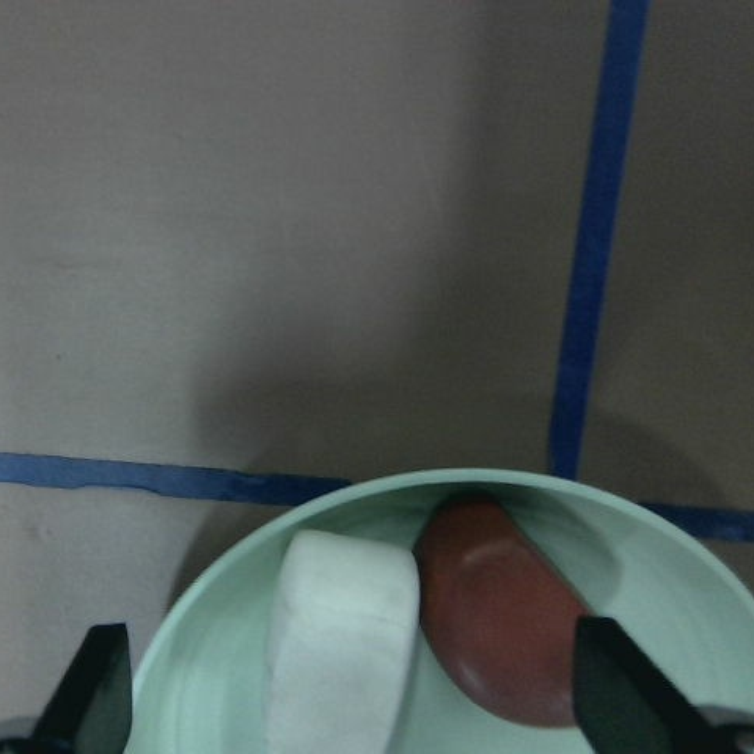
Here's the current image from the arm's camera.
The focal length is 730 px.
the white bun at (341, 636) approach depth from the jaw tips ... 0.8 in.
